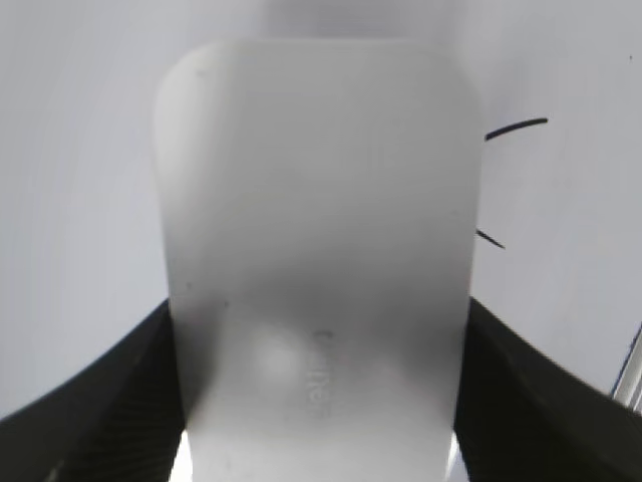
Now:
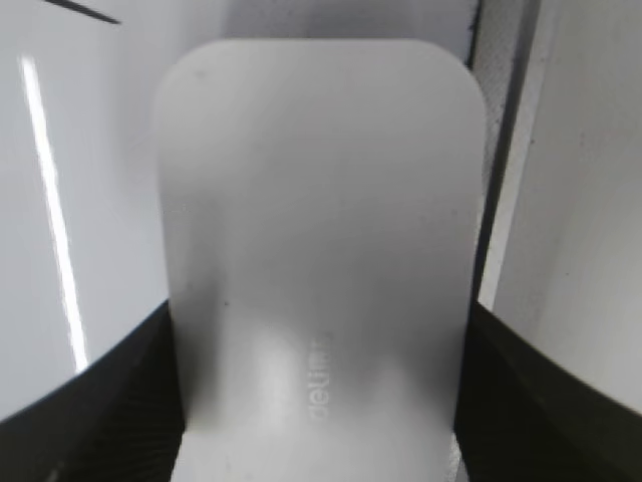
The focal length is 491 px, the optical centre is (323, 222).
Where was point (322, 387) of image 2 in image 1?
moved
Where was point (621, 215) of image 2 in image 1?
out of view
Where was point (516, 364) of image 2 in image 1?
on the gripper
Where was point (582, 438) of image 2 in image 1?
on the gripper
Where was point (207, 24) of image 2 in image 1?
[518, 232]
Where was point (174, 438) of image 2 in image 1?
on the gripper
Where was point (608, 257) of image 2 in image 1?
out of view
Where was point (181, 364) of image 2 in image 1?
on the gripper
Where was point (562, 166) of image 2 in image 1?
out of view
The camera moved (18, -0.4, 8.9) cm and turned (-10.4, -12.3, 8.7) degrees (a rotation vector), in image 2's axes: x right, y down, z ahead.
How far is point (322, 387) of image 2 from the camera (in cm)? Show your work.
Match in image 1: it moved, so can't triangulate
Depth ≈ 10.5 cm
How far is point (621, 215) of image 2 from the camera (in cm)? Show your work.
Match in image 1: out of view, so can't triangulate
Depth ≈ 14.7 cm
